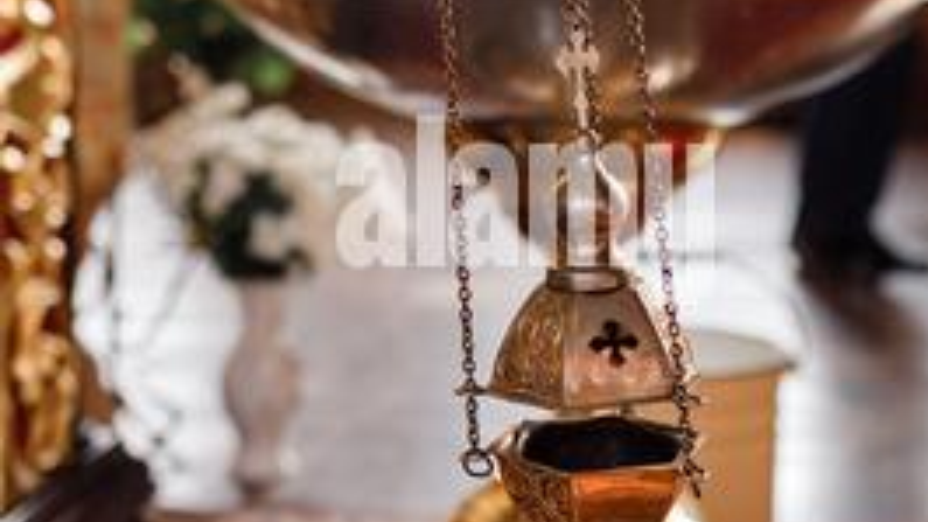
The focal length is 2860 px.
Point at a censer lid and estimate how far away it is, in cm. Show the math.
Position in the image: (586, 310)
Opposite edges: (583, 411), (593, 152)
Apparent size = √((593 - 583)² + (411 - 152)²) = 259 px
Physical size ≈ 11.5 cm
Distance = focal length × physical size / apparent size = 2860 × 11.5 / 259 = 127.0 cm
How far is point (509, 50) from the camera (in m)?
1.676
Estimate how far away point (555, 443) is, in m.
1.319
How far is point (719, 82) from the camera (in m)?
1.742
